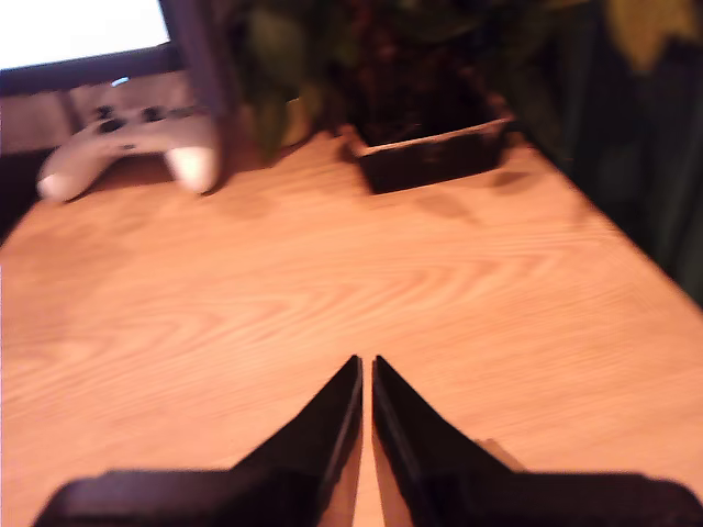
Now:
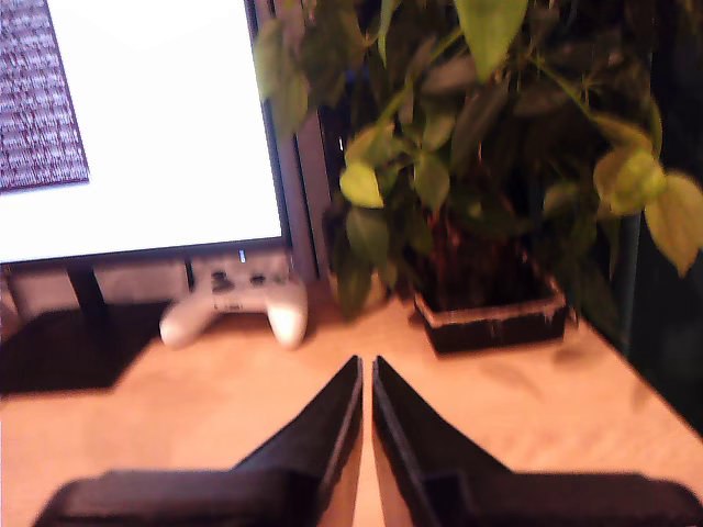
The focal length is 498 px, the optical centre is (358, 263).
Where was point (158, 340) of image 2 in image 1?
[40, 195]
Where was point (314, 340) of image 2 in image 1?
[229, 182]
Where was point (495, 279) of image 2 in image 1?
[431, 99]
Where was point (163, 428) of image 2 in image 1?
[58, 292]
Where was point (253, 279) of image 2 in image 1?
[149, 114]
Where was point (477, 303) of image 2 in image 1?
[413, 129]
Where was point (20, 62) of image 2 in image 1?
out of view
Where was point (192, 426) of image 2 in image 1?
[93, 287]
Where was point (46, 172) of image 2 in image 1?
out of view
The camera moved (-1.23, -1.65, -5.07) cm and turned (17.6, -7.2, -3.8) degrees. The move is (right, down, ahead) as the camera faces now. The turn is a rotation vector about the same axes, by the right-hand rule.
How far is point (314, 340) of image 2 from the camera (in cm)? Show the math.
Same point in image 1: (229, 182)
Lens distortion: small
With the camera's turn undone = (229, 182) rotated by (-17.6, 7.2, 3.8) degrees = (295, 330)
Shift in x = 295 − 314 = -19 px
Pixels from centre = 295 − 358 = -63 px
Depth = (focal length × move right − pixels from centre × move ahead) ÷ shift = (498 × (-1.23) − (-63) × (-5.07)) ÷ (-19) = (-612.54 − 319.41) ÷ (-19) = -931.95 ÷ (-19) = 49.1 cm
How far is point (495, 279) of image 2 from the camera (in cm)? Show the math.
Same point in image 1: (431, 99)
Lens distortion: small
With the camera's turn undone = (431, 99) rotated by (-17.6, 7.2, 3.8) degrees = (497, 263)
Shift in y = 263 − 279 = -16 px
Pixels from centre = 263 − 263 = 0 px
Depth = (focal length × move down − pixels from centre × move ahead) ÷ shift = (498 × (-1.65) − 0 × (-5.07)) ÷ (-16) = (-821.7 − 0) ÷ (-16) = -821.7 ÷ (-16) = 51.4 cm
